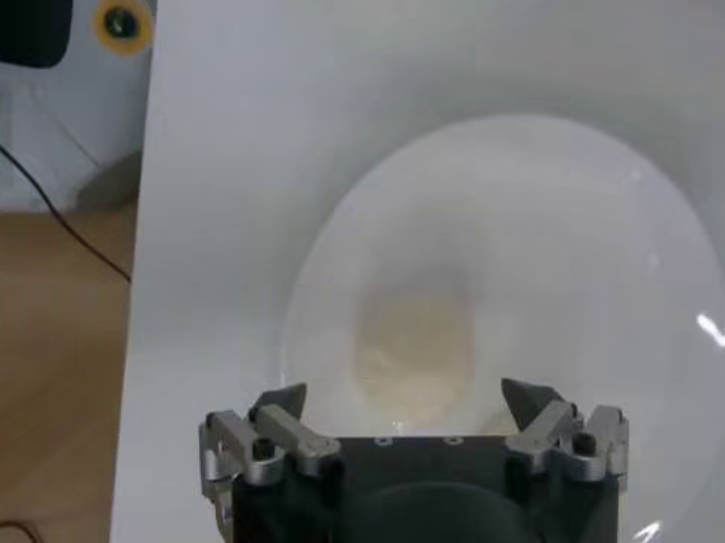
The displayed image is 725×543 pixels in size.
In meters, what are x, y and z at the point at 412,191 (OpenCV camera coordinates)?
(0.032, -0.050, 0.302)

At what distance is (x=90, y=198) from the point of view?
0.90 metres

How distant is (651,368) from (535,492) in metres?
0.25

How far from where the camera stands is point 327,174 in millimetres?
312

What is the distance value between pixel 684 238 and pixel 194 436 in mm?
352

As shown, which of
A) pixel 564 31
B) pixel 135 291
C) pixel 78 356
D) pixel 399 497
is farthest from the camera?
pixel 78 356

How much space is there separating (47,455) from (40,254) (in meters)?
0.42

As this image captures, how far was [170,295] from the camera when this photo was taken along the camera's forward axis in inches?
11.82

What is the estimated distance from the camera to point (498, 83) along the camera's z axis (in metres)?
0.33

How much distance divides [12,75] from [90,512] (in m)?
0.87

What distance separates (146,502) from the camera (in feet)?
0.98

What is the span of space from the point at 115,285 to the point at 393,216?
919 mm

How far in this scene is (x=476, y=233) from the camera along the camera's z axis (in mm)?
319

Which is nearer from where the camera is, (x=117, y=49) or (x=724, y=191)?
(x=724, y=191)

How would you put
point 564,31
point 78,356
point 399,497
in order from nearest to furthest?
point 399,497, point 564,31, point 78,356

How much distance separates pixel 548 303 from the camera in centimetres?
32.9

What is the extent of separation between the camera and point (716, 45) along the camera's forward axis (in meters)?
0.35

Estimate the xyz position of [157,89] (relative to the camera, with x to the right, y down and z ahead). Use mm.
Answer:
(-123, -109, 298)

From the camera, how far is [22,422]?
1038 millimetres

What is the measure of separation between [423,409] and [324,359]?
2.96 inches

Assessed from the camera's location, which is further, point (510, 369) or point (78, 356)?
point (78, 356)

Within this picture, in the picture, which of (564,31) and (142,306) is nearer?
(142,306)

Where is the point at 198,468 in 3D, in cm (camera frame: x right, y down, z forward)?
(-10.1, 12.2, 30.3)
